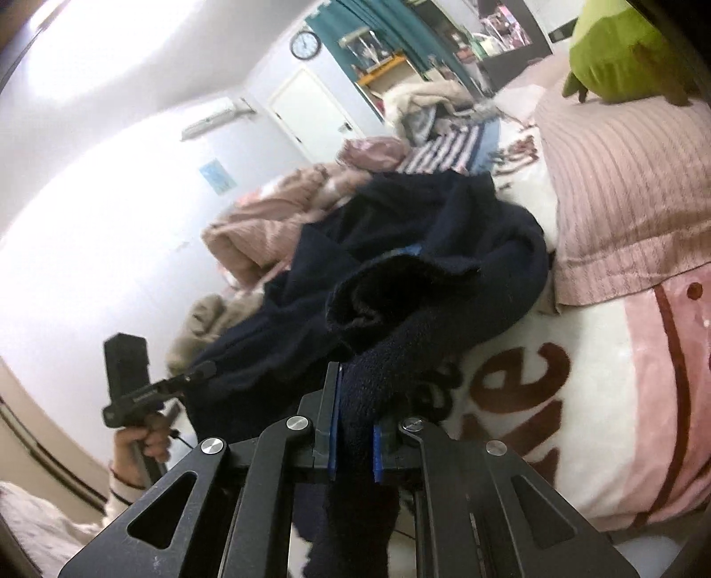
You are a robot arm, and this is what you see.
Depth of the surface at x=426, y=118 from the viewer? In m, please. roughly 1.507 m
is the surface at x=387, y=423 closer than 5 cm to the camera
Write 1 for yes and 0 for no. 0
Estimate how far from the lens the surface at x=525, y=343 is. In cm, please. roughly 17.5 cm
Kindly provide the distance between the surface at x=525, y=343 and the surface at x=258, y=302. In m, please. roughly 0.525 m
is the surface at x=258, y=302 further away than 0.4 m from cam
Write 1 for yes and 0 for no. 1
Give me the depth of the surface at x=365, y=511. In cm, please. roughly 8.1 cm
